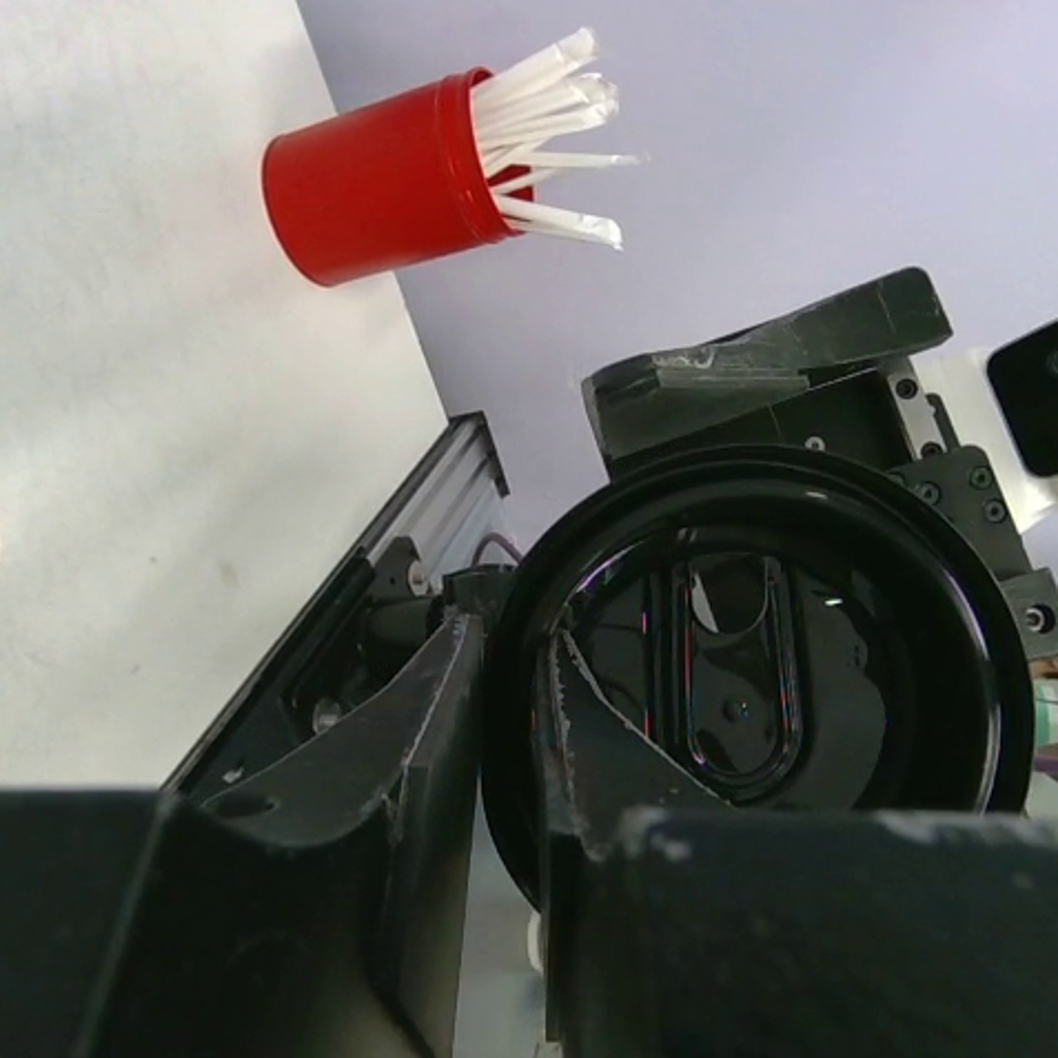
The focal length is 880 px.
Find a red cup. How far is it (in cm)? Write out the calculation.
Position in the image: (375, 189)
Edge pixels: (369, 108), (410, 262)
Span in pixels = sqrt((410 - 369)^2 + (262 - 108)^2) = 159 px
Real span ≈ 9.7 cm
Distance = focal length * real span / span in pixels = 880 * 9.7 / 159 = 53.7 cm
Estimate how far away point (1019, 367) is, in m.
0.256
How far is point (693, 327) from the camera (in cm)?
75.6
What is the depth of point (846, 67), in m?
0.624
